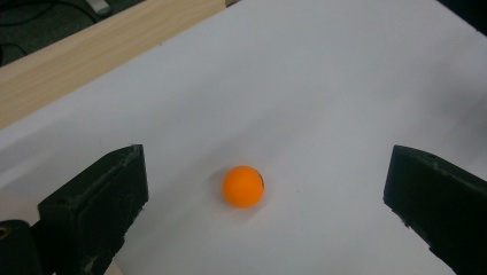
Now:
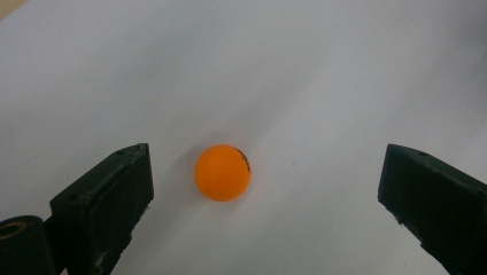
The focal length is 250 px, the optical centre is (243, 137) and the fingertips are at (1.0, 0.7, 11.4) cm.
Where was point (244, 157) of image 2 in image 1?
[259, 175]
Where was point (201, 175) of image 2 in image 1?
[226, 188]
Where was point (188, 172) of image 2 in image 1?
[216, 187]
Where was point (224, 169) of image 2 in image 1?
[245, 181]
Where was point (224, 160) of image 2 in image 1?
[245, 177]
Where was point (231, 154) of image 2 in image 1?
[250, 172]
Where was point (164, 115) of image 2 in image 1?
[205, 143]
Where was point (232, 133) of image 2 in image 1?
[252, 161]
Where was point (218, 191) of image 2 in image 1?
[238, 201]
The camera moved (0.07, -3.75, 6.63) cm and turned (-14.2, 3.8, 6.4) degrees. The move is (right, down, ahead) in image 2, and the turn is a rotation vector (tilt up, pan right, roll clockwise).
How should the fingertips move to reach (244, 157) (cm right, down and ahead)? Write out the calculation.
Match in image 1: (259, 175)
Lens distortion: small
Corrected for the turn = (259, 175) rotated by (14.2, -3.8, -6.4) degrees = (243, 112)
Shift in y = 112 - 157 = -45 px
Pixels from centre = 112 - 137 = -25 px
Depth = (focal length · move down - pixels from centre · move ahead) / shift = (250 · (-3.75) - (-25) · 6.63) / (-45) = (-937.5 - (-165.75)) / (-45) = -771.75 / (-45) = 17.1 cm
Right of the camera = (x - centre x) · depth / focal length = (244 - 243) · 17.1 / 250 = 0.1 cm
Down from the camera = (y - centre y) · depth / focal length = (157 - 137) · 17.1 / 250 = 1.4 cm
Offset = (right, down, depth) - fingertips = (0.1, 1.4, 17.1) - (1.0, 0.7, 11.4) = (-0.9, 0.7, 5.7) cm
Would closing now pinch that exact spot? no
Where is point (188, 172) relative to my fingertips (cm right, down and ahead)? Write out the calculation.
Match in image 1: (216, 187)
Lens distortion: small
Corrected for the turn = (216, 187) rotated by (14.2, -3.8, -6.4) degrees = (202, 128)
Shift in y = 128 - 172 = -44 px
Pixels from centre = 128 - 137 = -9 px
Depth = (focal length · move down - pixels from centre · move ahead) / shift = (250 · (-3.75) - (-9) · 6.63) / (-44) = (-937.5 - (-59.67)) / (-44) = -877.83 / (-44) = 20.0 cm
Right of the camera = (x - centre x) · depth / focal length = (188 - 243) · 20.0 / 250 = -4.4 cm
Down from the camera = (y - centre y) · depth / focal length = (172 - 137) · 20.0 / 250 = 2.8 cm
Offset = (right, down, depth) - fingertips = (-4.4, 2.8, 20.0) - (1.0, 0.7, 11.4) = (-5.4, 2.1, 8.6) cm
Would closing now pinch that exact spot? no
